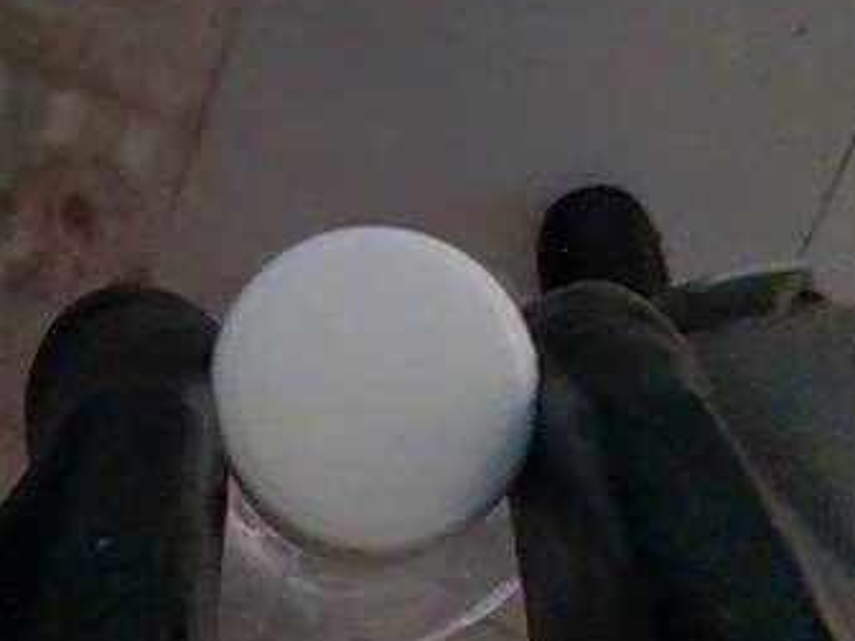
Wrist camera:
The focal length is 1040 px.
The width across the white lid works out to 3 centimetres.
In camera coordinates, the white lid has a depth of 9 centimetres.
